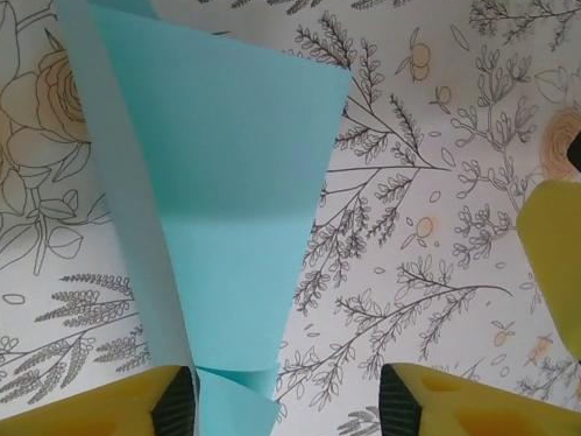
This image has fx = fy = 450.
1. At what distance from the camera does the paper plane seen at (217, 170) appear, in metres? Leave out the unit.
0.140
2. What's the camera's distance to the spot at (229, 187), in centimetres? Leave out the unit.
14.4
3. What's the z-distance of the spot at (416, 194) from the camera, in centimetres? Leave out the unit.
18.8
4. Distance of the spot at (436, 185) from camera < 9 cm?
No
